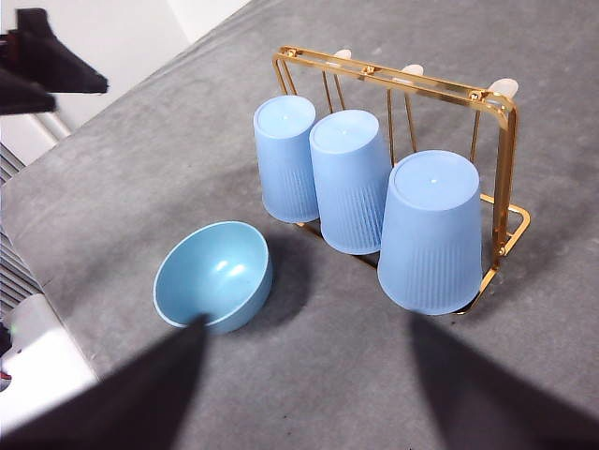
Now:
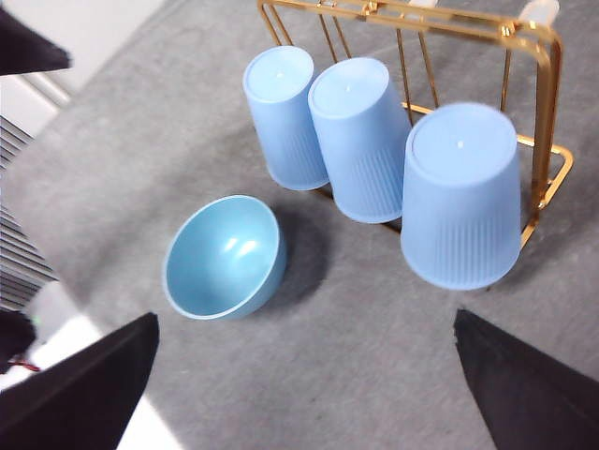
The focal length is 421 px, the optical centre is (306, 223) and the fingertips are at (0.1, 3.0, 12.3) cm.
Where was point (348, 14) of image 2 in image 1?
[349, 73]
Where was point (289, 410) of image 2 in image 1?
[260, 425]
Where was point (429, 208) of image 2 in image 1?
[405, 231]
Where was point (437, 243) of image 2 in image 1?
[410, 264]
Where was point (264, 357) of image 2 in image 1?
[240, 375]
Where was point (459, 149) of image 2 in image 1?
[433, 183]
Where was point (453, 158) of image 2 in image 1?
[428, 190]
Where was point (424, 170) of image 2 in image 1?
[403, 196]
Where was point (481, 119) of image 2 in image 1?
[452, 161]
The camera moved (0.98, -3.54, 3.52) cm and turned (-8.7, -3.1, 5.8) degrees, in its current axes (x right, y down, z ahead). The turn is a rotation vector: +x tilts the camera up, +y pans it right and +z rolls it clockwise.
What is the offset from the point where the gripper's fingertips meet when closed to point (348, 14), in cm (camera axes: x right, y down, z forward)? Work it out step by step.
In image 1: (349, 73)
Lens distortion: small
With the camera's turn undone = (349, 73) rotated by (8.7, 3.1, -5.8) degrees = (356, -10)
Parallax in y = -10 - 14 = -24 px
Pixels from centre = -10 - 223 = -233 px
Depth = (focal length * move down - pixels from centre * move ahead) / parallax = (421 * (-3.54) - (-233) * 3.52) / (-24) = (-1490.34 - (-820.16)) / (-24) = -670.18 / (-24) = 27.9 cm
Right of the camera = (x - centre x) * depth / focal length = (348 - 306) * 27.9 / 421 = 2.8 cm
Down from the camera = (y - centre y) * depth / focal length = (14 - 223) * 27.9 / 421 = -13.9 cm
Offset = (right, down, depth) - fingertips = (2.8, -13.9, 27.9) - (0.1, 3.0, 12.3) = (2.7, -16.9, 15.6) cm
Would closing now pinch that exact spot? no
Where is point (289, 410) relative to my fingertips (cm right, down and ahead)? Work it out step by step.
In image 1: (260, 425)
Lens distortion: small
With the camera's turn undone = (260, 425) rotated by (8.7, 3.1, -5.8) degrees = (301, 353)
Parallax in y = 353 - 410 = -57 px
Pixels from centre = 353 - 223 = 130 px
Depth = (focal length * move down - pixels from centre * move ahead) / parallax = (421 * (-3.54) - 130 * 3.52) / (-57) = (-1490.34 - 457.6) / (-57) = -1947.94 / (-57) = 34.2 cm
Right of the camera ~ -1.4 cm
Down from the camera ~ 15.0 cm
Offset = (right, down, depth) - fingertips = (-1.4, 15.0, 34.2) - (0.1, 3.0, 12.3) = (-1.5, 12.0, 21.9) cm
Would closing now pinch that exact spot? no
